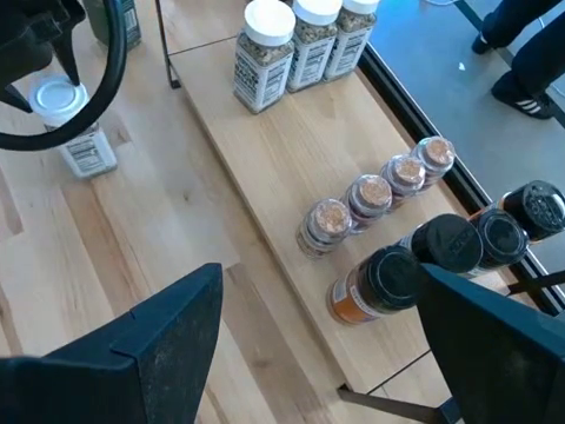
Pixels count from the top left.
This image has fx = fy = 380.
Question: How far is the cap near (273, 28) from the fingertips, broken down into sideways, up-down and forward-back? A rough figure will do.
Answer: left: 2 cm; up: 9 cm; forward: 26 cm

